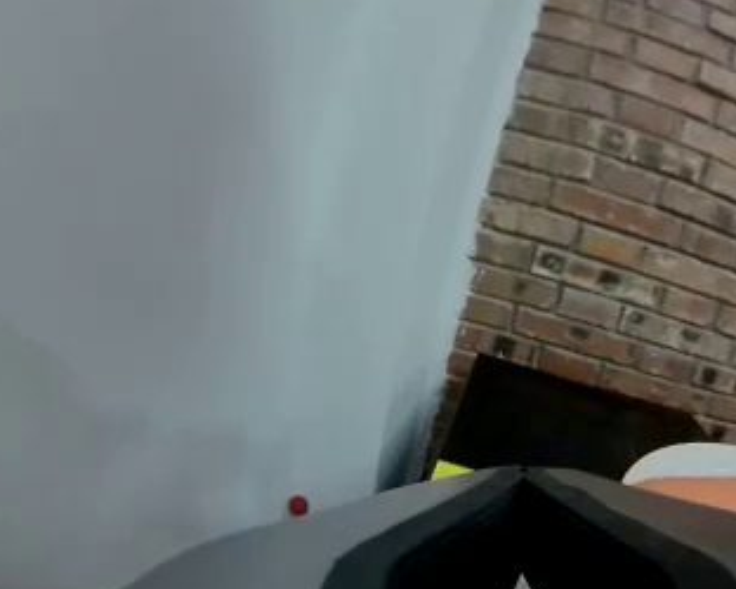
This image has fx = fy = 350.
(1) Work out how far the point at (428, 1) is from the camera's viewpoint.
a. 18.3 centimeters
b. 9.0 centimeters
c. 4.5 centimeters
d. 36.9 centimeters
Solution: d. 36.9 centimeters
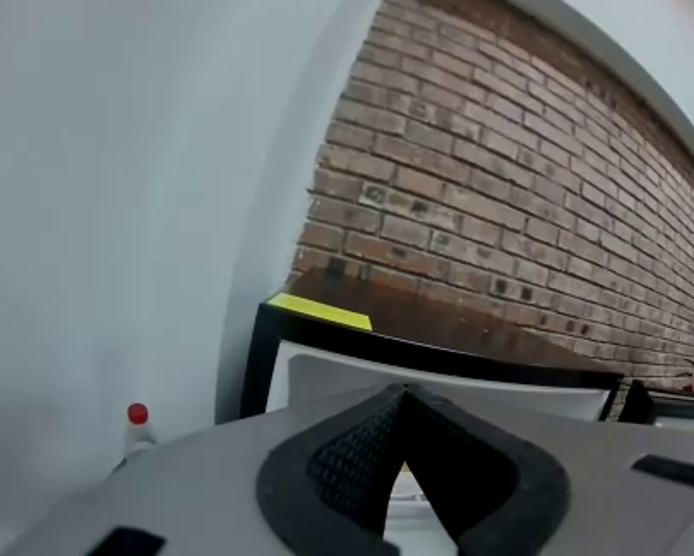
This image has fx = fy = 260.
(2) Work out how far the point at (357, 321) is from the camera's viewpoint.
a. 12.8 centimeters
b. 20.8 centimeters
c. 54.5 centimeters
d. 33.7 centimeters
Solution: b. 20.8 centimeters
